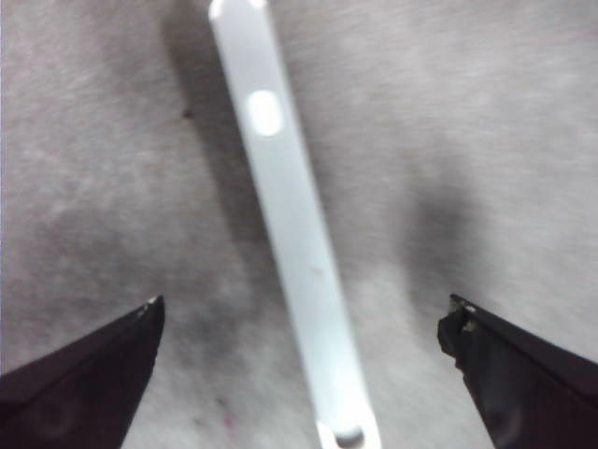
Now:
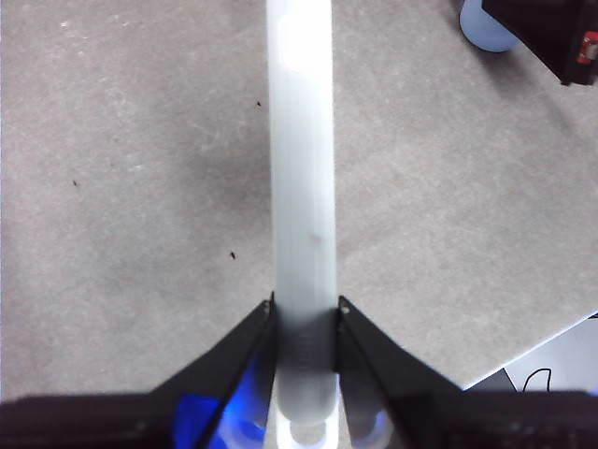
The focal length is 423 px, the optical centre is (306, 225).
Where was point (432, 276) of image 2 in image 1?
out of view
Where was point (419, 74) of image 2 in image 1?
[519, 81]
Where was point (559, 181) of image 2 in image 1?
out of view
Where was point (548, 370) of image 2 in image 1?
hidden
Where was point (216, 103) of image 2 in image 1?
[95, 106]
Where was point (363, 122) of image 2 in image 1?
[399, 174]
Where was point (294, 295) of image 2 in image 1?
moved
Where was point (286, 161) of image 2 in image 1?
moved
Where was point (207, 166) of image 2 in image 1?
[62, 251]
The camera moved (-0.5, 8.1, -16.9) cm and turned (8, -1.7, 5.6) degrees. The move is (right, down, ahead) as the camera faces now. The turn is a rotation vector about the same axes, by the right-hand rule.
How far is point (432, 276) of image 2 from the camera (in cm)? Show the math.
Match in image 1: out of view, so can't triangulate
Depth by eye ≈ 30.8 cm
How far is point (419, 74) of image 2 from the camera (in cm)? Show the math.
Match in image 1: (519, 81)
Lens distortion: small
With the camera's turn undone = (519, 81) rotated by (-8, 1.7, -5.6) degrees = (514, 123)
Disparity in x = 514 − 419 = 95 px
Pixels from centre = 514 − 306 = 208 px
Depth = (focal length × move right − pixels from centre × move ahead) ÷ disparity = (423 × (-0.5) − 208 × (-16.9)) ÷ 95 = (-211.5 − (-3515.2)) ÷ 95 = 3303.7 ÷ 95 = 34.8 cm
